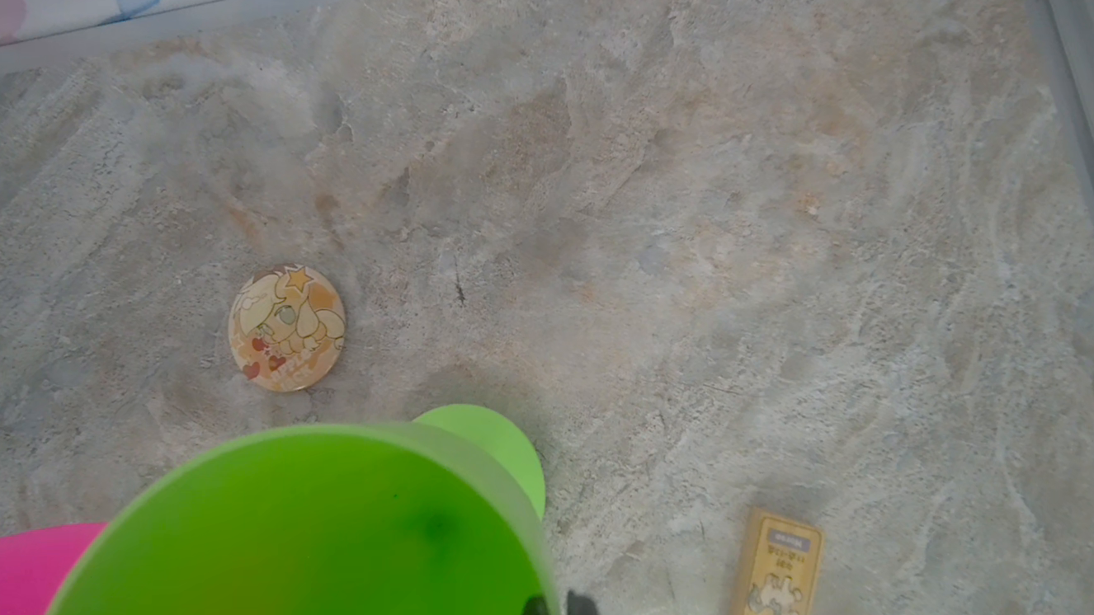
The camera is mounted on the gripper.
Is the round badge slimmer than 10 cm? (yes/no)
yes
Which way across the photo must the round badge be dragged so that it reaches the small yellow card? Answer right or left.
right
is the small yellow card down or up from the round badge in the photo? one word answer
down
